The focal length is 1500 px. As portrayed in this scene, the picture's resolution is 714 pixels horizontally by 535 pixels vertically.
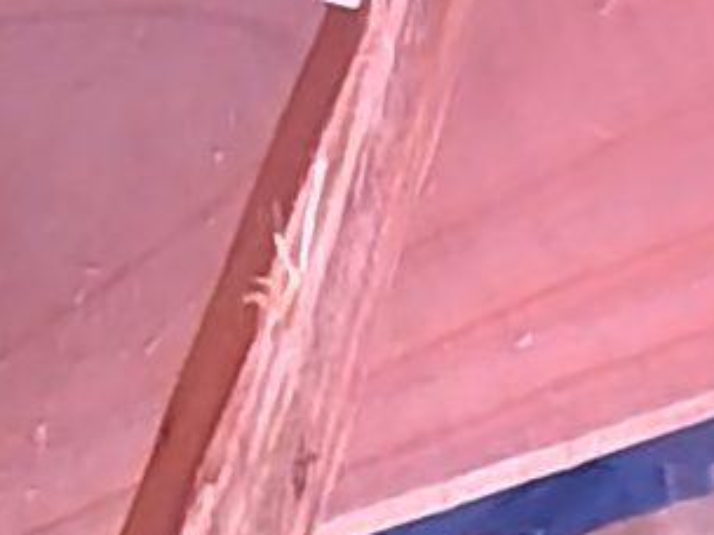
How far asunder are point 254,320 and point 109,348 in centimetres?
18.3

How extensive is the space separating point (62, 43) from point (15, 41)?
14 mm

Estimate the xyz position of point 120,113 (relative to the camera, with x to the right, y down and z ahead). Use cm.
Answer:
(-6.7, -4.4, 42.2)

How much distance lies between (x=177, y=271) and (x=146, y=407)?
0.038 m

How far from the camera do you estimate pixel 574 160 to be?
0.402 meters

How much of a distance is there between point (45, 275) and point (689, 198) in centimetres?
17.2

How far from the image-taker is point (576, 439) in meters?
0.374

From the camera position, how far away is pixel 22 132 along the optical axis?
0.422 meters

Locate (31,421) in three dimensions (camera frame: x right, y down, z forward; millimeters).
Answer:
(-84, 39, 391)

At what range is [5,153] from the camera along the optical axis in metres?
0.420

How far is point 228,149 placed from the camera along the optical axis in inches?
16.16

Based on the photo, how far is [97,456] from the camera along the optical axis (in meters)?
0.385

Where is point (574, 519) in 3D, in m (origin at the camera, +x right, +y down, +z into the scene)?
(0.085, 0.098, 0.596)

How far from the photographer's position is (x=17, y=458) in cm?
38.7

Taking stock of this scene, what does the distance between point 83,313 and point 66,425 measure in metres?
0.030

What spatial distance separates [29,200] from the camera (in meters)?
0.414

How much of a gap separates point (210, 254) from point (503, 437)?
92mm

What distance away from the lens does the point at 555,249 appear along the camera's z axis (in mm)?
395
